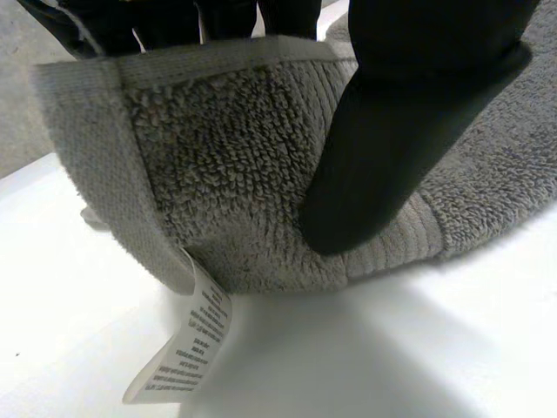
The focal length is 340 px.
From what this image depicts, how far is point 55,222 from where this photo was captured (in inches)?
12.35

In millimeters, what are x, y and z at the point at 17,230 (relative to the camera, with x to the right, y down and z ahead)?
(-255, 18, 330)

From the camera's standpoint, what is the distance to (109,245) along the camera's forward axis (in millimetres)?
251

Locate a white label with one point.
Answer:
(186, 348)

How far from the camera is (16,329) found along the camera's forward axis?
0.676ft

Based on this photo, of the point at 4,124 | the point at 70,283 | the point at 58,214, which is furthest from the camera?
the point at 4,124

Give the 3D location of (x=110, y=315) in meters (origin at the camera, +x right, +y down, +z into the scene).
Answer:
(-0.095, 0.059, 0.191)

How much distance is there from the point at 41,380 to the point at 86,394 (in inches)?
1.31

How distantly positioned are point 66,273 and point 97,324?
71mm

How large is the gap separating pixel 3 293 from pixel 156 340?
0.517 ft

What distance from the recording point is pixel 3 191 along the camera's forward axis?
0.48m

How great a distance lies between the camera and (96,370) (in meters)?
0.16

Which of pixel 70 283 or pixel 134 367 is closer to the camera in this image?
pixel 134 367

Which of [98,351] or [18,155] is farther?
[18,155]

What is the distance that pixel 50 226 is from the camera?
0.31 meters

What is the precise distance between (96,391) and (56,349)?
0.05 meters

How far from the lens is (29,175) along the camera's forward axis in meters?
0.50

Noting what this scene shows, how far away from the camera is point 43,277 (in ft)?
0.80
